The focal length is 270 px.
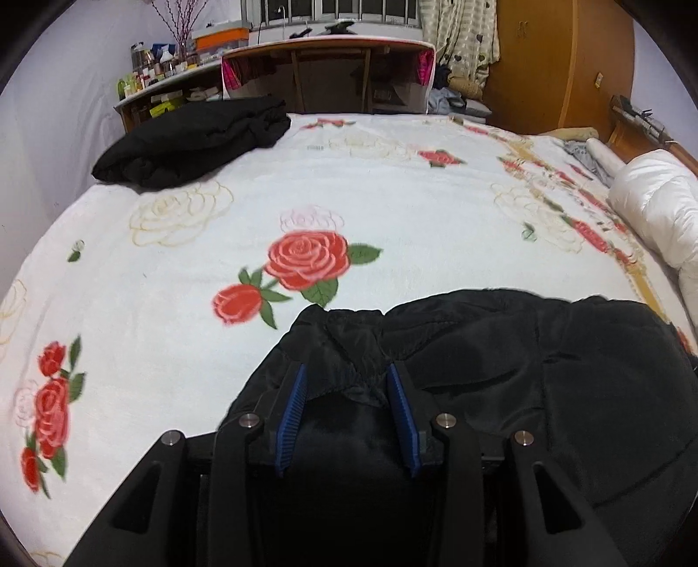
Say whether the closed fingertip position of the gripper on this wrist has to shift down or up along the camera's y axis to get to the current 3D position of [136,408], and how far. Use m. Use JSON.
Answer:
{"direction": "down", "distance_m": 0.054}

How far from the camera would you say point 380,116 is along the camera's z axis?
729 millimetres

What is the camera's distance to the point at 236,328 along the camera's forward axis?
216mm

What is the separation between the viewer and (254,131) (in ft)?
1.541

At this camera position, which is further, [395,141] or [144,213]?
[395,141]

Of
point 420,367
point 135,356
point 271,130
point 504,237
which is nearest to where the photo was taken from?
point 420,367

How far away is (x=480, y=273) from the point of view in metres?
0.264

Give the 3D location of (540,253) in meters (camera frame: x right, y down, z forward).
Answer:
(0.270, -0.064, 0.294)

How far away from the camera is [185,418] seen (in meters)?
0.160

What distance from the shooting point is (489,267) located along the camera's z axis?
10.69 inches

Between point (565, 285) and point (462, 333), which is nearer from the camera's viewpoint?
point (462, 333)

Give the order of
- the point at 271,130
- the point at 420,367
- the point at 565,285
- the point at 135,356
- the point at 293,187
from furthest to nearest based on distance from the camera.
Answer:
1. the point at 271,130
2. the point at 293,187
3. the point at 565,285
4. the point at 135,356
5. the point at 420,367

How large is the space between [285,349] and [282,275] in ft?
0.398

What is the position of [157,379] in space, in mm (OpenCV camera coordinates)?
(-155, 66, 176)

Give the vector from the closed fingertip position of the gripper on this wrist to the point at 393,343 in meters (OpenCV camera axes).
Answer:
(0.029, -0.009, 0.024)

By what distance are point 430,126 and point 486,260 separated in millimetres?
629

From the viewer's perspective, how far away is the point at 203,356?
19.5 centimetres

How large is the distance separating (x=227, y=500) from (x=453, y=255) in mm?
295

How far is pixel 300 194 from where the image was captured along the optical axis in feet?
1.170

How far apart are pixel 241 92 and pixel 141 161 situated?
754mm

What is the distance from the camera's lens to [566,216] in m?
0.373

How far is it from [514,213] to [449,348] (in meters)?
0.337

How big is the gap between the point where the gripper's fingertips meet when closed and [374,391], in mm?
19

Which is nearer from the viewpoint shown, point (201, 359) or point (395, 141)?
point (201, 359)

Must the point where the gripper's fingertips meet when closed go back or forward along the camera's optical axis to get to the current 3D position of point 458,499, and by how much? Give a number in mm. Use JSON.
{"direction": "back", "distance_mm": 85}

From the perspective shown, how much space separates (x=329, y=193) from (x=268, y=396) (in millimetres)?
325

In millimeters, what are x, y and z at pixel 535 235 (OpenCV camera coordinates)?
(284, -96, 319)
